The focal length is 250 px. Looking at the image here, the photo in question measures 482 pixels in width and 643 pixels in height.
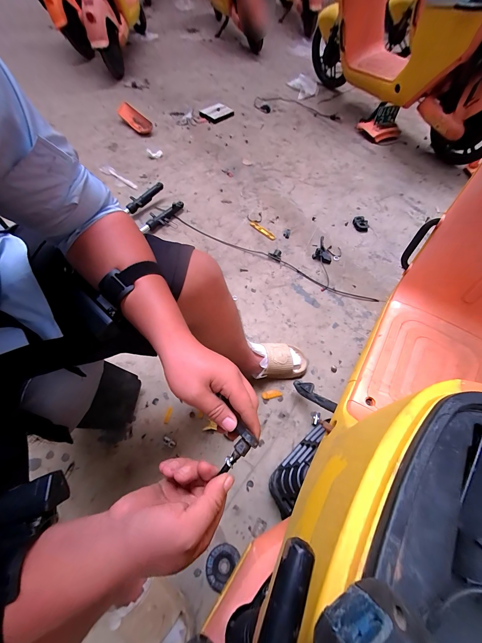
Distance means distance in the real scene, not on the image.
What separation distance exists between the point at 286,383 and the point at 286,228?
745 mm

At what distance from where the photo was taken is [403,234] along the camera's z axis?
1.257 m

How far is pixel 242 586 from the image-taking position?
16.03 inches

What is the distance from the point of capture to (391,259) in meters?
1.155

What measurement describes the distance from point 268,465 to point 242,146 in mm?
1664

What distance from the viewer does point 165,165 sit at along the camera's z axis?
4.746ft

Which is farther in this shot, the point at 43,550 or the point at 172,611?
the point at 172,611

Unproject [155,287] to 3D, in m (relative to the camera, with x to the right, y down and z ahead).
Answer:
(-0.111, -0.044, 0.329)

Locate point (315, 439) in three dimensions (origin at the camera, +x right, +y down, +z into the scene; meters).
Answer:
(0.195, 0.309, 0.663)

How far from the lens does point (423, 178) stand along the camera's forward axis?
1.491m

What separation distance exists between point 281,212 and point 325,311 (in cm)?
58.2

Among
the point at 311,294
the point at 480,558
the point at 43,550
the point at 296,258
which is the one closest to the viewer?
the point at 480,558

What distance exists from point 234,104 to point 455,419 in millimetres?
2174

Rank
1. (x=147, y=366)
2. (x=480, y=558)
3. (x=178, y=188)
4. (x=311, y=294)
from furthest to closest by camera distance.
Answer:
(x=178, y=188), (x=311, y=294), (x=147, y=366), (x=480, y=558)

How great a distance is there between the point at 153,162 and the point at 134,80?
1.005 meters

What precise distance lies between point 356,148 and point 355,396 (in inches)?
71.04

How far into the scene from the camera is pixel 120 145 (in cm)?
152.7

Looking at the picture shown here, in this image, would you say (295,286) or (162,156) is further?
(162,156)

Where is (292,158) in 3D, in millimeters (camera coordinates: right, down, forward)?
(298, -951, 1470)

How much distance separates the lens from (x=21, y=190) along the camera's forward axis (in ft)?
0.797

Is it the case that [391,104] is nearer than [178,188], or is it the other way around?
[178,188]

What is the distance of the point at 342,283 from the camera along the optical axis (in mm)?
1073

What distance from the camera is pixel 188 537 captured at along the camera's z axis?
21.5cm
